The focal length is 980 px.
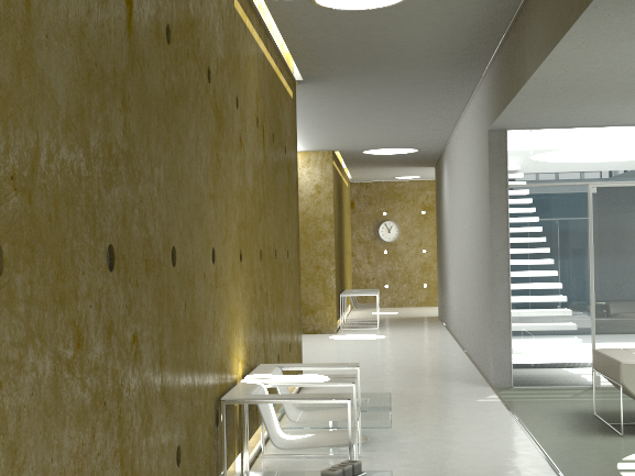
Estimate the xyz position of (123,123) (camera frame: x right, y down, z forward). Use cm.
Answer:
(-72, -42, 360)

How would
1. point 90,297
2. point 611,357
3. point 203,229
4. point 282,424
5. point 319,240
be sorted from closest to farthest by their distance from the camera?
point 90,297
point 203,229
point 282,424
point 611,357
point 319,240

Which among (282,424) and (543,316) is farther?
(543,316)

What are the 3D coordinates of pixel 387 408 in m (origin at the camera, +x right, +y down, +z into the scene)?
(0.52, 1.25, 7.15)

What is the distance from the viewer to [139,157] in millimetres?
3813

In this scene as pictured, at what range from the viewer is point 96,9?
330 centimetres

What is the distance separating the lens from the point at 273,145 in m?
8.39

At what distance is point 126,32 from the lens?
3.67 m

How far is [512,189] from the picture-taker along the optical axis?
10233mm

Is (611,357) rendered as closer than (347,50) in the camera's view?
Yes

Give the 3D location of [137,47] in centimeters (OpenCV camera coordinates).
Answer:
(-71, -75, 383)

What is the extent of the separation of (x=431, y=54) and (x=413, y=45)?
470 millimetres

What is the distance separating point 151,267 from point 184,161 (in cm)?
86

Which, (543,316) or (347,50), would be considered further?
(543,316)

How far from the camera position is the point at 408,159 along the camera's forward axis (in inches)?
779

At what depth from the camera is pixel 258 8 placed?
7589 mm

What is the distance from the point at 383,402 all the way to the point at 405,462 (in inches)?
31.0

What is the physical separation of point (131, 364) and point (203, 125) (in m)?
1.89

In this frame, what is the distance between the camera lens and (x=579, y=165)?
10188mm

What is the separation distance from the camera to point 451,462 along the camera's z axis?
6.66 metres

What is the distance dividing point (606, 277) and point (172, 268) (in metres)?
6.83

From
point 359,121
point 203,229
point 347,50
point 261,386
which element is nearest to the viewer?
point 203,229

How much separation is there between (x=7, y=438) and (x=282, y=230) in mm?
6534
